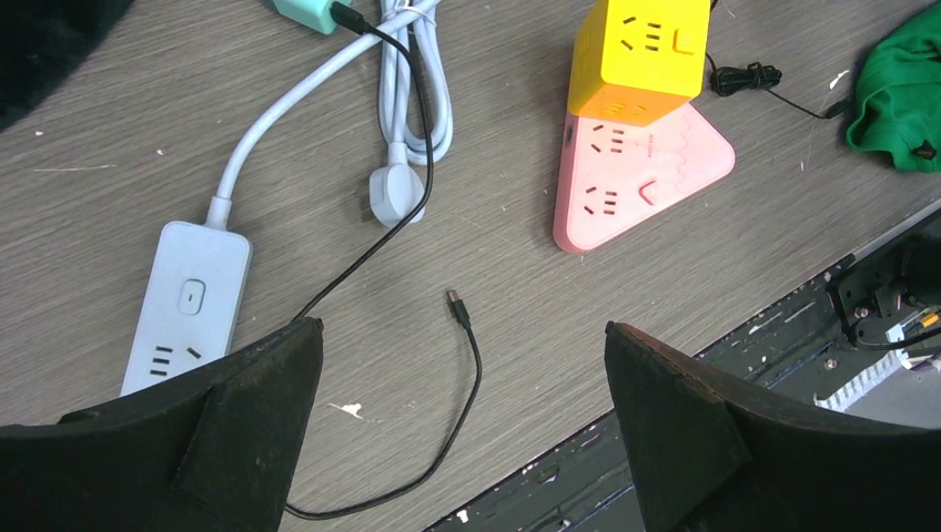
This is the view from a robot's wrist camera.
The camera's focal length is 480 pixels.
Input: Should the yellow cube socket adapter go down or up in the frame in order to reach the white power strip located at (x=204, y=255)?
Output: down
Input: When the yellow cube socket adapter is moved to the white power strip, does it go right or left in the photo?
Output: left
